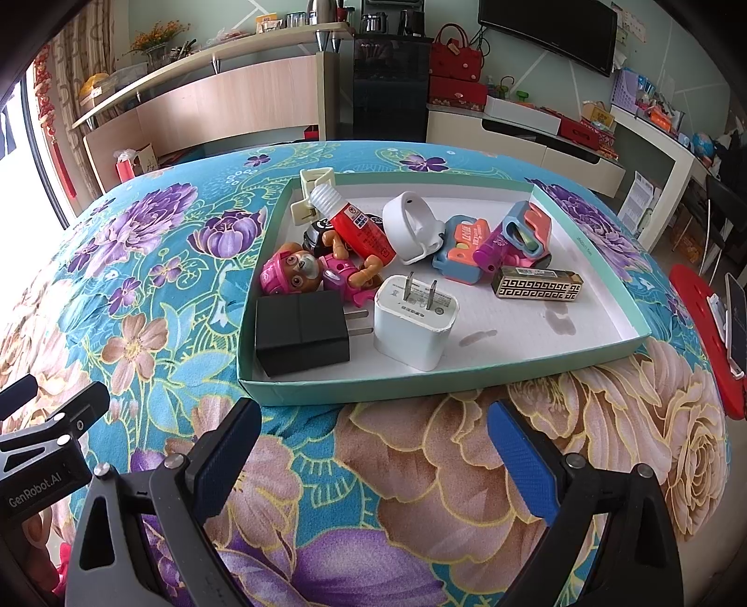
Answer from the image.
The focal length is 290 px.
Query: Which way across the photo must the gold patterned bar be dragged so that it reaches the white charger located at [413, 322]? Answer right or left.
Result: Left
Query: If the robot picked up the black charger located at [301, 331], which way would it have to carry it in the image to reach the red tube, down or up?
Result: Up
Query: Is the white charger located at [413, 322] too wide for the jaws at an opening of 0.07 meters?
Result: No
Query: Horizontal position check: is the gold patterned bar right or left of the shallow teal box located at [354, 391] in the image?
Result: Right
Query: Horizontally in the image, is the gold patterned bar on the left or the right of the pink toy pup?
Result: Right
